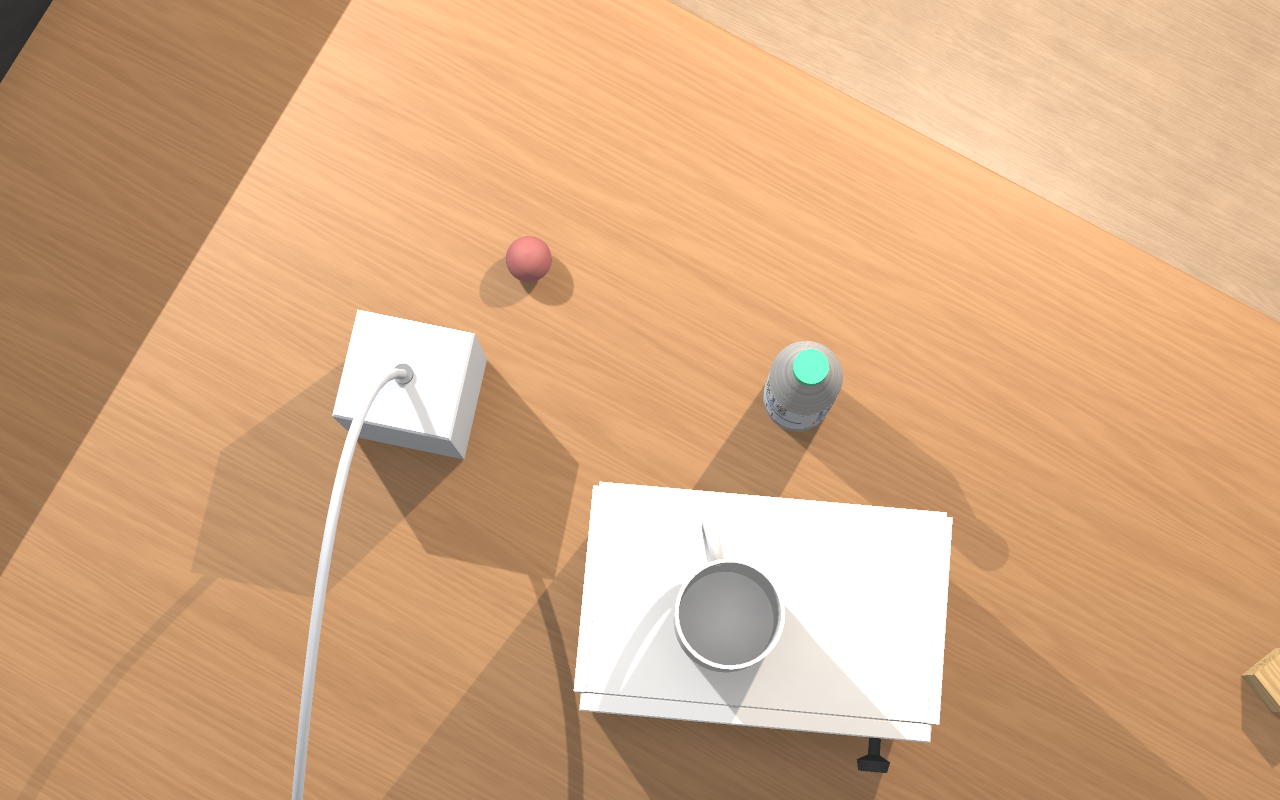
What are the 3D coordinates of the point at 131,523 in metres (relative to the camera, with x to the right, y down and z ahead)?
(-0.468, 0.114, 1.771)

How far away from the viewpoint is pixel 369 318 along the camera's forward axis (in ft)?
5.489

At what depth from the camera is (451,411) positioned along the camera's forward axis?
5.443 ft

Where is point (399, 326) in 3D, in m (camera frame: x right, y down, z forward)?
(-0.209, -0.064, 1.672)

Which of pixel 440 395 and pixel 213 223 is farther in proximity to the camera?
pixel 213 223

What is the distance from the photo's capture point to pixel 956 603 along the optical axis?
1752 mm

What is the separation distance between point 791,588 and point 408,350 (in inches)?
15.96

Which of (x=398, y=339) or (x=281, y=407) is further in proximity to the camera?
(x=281, y=407)

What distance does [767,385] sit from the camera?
171.3 cm

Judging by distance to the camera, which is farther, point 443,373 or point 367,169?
point 367,169

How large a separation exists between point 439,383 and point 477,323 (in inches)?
5.84

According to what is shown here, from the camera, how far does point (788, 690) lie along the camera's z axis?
4.900ft

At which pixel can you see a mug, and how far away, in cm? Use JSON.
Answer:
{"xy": [727, 610], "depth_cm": 150.0}

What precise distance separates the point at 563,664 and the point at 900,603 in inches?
14.72

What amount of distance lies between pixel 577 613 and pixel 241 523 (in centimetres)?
32.0

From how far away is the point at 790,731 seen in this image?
1.735 metres

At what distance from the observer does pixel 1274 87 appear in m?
2.527

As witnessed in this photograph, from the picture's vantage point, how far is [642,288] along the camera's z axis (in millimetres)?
1803
